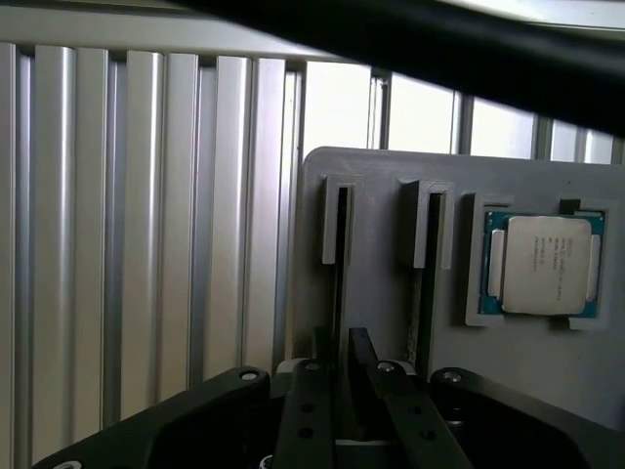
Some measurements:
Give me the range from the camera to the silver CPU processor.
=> About 164 mm.
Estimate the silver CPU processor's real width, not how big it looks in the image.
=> 48 mm or so.
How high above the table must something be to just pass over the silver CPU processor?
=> It reaches 21 mm.
